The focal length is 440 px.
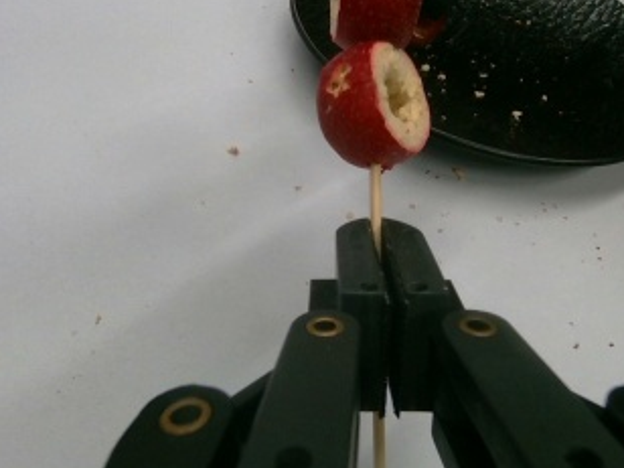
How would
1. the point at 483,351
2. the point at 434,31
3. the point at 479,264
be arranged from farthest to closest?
the point at 434,31, the point at 479,264, the point at 483,351

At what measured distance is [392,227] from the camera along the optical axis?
0.10m

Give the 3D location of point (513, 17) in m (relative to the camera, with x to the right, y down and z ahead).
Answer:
(0.123, -0.132, 0.260)

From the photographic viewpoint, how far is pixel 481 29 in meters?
0.25

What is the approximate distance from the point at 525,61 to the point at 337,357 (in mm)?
233

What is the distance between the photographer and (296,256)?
0.16 metres

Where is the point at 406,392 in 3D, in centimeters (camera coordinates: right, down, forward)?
(1.7, 2.8, 7.8)

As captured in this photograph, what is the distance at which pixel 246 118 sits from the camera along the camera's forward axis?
196 mm

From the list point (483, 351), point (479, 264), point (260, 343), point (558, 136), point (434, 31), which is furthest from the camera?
point (434, 31)

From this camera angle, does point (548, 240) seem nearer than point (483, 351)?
No

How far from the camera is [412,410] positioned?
0.259ft

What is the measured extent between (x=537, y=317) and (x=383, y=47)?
0.12 meters

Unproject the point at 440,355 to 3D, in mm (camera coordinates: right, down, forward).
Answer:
(21, 19, 70)

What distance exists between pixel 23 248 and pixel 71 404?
0.06 meters

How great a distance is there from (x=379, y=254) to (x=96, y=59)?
0.18 m

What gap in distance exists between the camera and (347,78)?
0.09 meters

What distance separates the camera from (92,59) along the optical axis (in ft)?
0.68

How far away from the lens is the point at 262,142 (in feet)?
0.62

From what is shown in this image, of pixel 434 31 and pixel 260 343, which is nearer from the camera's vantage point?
pixel 260 343

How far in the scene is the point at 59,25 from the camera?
21.9 centimetres

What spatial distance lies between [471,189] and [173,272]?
0.12 meters

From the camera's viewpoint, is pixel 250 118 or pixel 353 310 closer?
pixel 353 310
